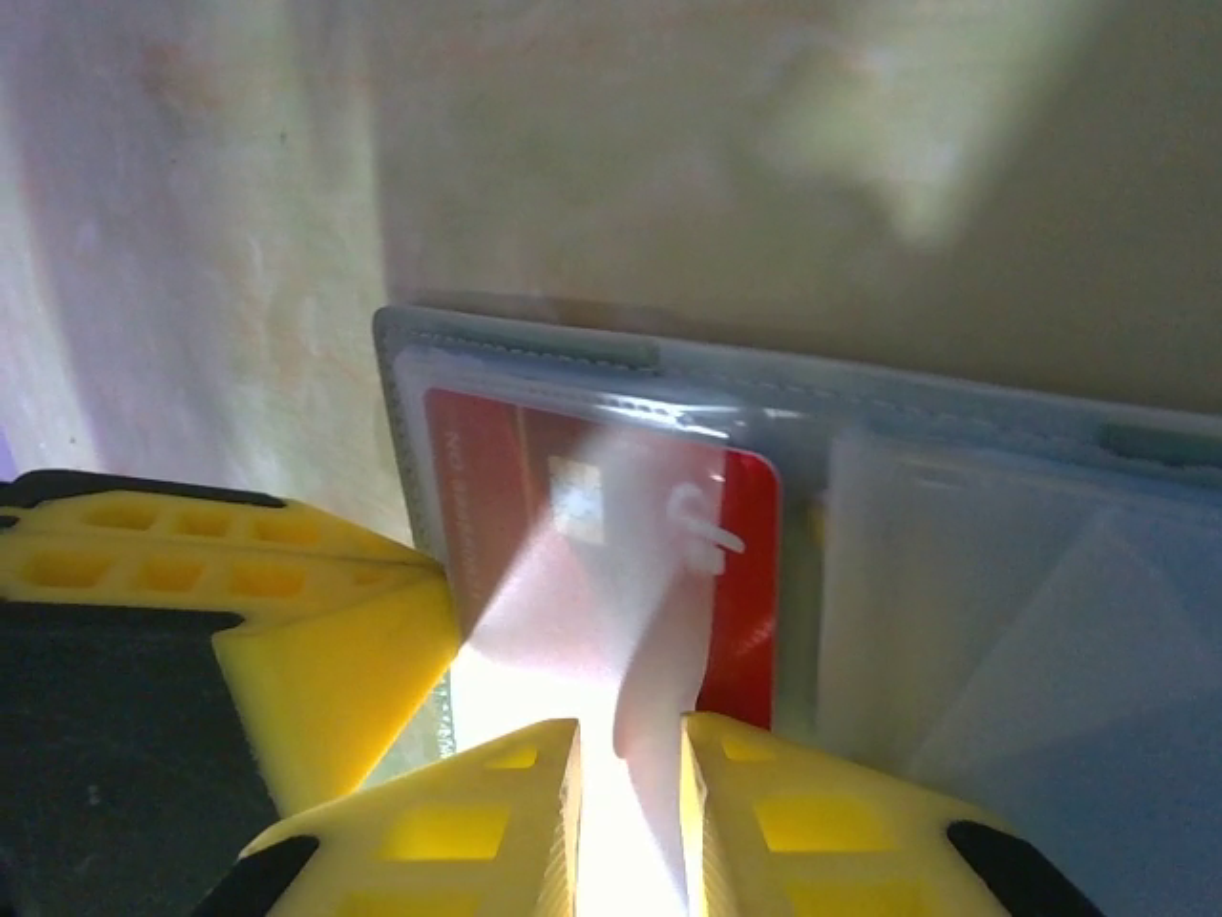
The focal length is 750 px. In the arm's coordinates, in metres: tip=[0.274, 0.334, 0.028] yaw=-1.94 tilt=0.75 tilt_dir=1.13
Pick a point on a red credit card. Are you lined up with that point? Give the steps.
Red credit card: at (613, 497)
Where the gripper would land if it went straight down: (662, 725)
Offset right in the image ≈ -0.007 m
Offset up in the image ≈ 0.032 m
Image right, in the arm's axes = (cos(yaw), sin(yaw)) = (cos(-1.94), sin(-1.94)) = (-0.361, -0.933)
Image up, in the arm's axes = (-sin(yaw), cos(yaw)) = (0.933, -0.361)
Move = offset right × image right + offset up × image up = -0.007 × (-0.361, -0.933) + 0.032 × (0.933, -0.361) = (0.032, -0.005) m
Goal = tip + move = (0.274, 0.334) + (0.032, -0.005) = (0.306, 0.329) m
Distance to move = √(0.032² + (-0.005)²) = 0.032 m
Lined up (within 0.02 m)? 0.032 ≥ 0.02, so no
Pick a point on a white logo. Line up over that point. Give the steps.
White logo: at (690, 511)
Where the gripper would land if it went straight down: (662, 725)
Offset right in the image ≈ 0.004 m
Offset up in the image ≈ 0.033 m
Image right, in the arm's axes = (cos(yaw), sin(yaw)) = (cos(-1.94), sin(-1.94)) = (-0.361, -0.933)
Image up, in the arm's axes = (-sin(yaw), cos(yaw)) = (0.933, -0.361)
Move = offset right × image right + offset up × image up = 0.004 × (-0.361, -0.933) + 0.033 × (0.933, -0.361) = (0.029, -0.016) m
Goal = tip + move = (0.274, 0.334) + (0.029, -0.016) = (0.303, 0.318) m
Distance to move = √(0.029² + (-0.016)²) = 0.033 m
Lined up before moving (within 0.02 m)? 0.033 ≥ 0.02, so no
